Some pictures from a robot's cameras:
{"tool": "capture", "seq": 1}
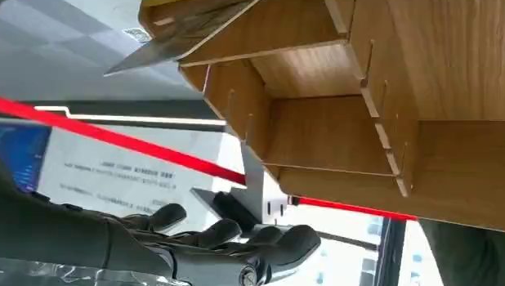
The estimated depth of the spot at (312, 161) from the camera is 24 centimeters.
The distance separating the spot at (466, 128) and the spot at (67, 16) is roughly 236 centimeters.
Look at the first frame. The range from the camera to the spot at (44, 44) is 259 centimeters.
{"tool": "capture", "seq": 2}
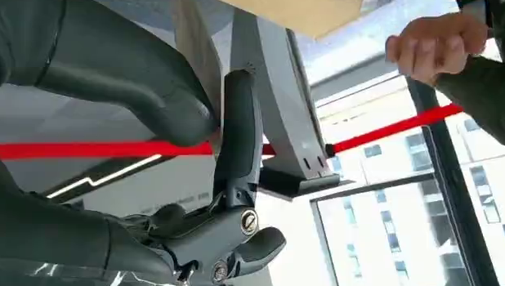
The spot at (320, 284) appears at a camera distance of 352 centimeters.
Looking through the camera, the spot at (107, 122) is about 304 centimeters away.
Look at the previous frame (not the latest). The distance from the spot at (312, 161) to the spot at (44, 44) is 296 centimeters.
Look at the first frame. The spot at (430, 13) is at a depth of 17 centimeters.
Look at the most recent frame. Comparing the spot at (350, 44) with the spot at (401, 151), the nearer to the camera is the spot at (350, 44).
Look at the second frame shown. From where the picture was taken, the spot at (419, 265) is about 324 centimeters away.
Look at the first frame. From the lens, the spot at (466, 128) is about 22 centimeters away.
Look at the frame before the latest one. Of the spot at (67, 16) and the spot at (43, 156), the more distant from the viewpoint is the spot at (43, 156).
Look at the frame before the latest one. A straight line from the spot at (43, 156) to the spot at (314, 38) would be 544 centimeters long.
